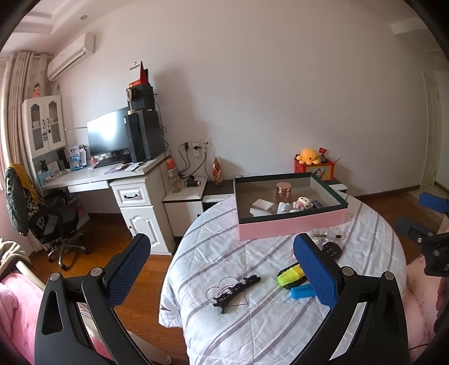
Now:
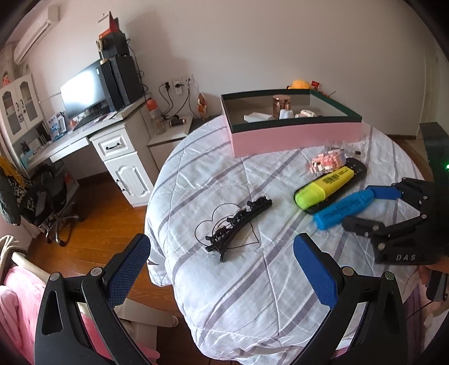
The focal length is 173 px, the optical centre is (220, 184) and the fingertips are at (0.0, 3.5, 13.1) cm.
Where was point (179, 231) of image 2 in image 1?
[195, 291]
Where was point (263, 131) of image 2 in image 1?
[263, 223]
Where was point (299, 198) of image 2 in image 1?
[279, 279]
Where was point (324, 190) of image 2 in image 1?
[298, 274]
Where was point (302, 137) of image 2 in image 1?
[294, 226]
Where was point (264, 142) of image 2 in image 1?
[263, 230]
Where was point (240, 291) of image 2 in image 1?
[232, 331]
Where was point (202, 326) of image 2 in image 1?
[202, 353]
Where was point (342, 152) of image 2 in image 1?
[322, 240]
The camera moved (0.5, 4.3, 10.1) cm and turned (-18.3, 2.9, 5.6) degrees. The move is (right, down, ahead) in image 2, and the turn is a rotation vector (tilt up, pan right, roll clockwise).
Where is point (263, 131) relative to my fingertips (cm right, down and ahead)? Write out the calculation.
Same point in image 1: (263, 223)
Lens distortion: too large to triangulate
Depth ≈ 26.1 cm
Right of the camera ≈ 7.0 cm
Down from the camera ≈ -8.4 cm
From the fingertips = (right, down, depth) - fingertips = (7.0, -8.4, 26.1) - (0.0, 3.5, 13.1) = (7.0, -11.9, 13.0) cm
Would the fingertips close on that exact spot? no
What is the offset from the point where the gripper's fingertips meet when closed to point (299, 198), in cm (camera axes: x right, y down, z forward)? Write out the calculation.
Same point in image 1: (279, 279)
Lens distortion: too large to triangulate
Depth ≈ 17.3 cm
Right of the camera ≈ 8.6 cm
Down from the camera ≈ 1.5 cm
From the fingertips = (right, down, depth) - fingertips = (8.6, 1.5, 17.3) - (0.0, 3.5, 13.1) = (8.6, -2.0, 4.2) cm
Would the fingertips close on that exact spot? no
